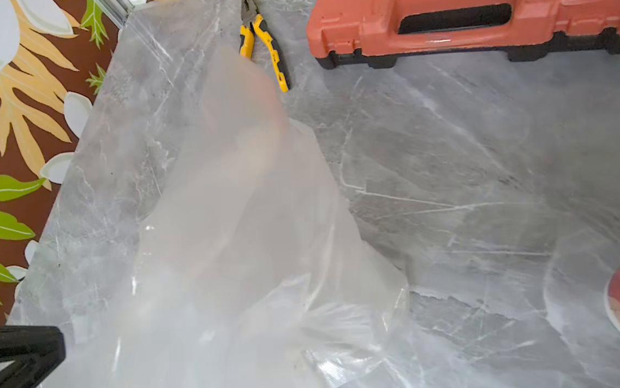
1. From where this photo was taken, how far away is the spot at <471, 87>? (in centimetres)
I'd say 38.4 centimetres.
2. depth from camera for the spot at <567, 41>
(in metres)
About 0.347 metres from the camera.
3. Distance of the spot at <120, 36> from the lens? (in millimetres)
Maybe 649 millimetres.
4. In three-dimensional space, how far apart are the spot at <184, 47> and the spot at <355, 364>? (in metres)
Straight line: 0.489 metres.
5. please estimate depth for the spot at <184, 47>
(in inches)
Its depth is about 22.3 inches.
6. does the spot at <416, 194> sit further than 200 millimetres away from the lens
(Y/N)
Y
